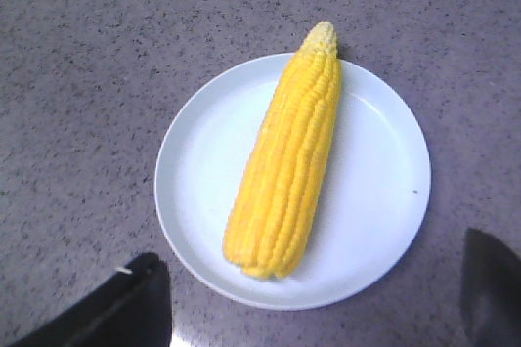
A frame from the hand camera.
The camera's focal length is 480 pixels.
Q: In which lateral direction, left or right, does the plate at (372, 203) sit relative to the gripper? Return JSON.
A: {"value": "right"}
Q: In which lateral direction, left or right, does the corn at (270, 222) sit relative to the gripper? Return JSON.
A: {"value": "left"}
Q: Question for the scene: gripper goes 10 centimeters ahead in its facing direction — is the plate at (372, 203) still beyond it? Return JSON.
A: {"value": true}
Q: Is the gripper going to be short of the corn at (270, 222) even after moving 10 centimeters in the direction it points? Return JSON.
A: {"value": true}
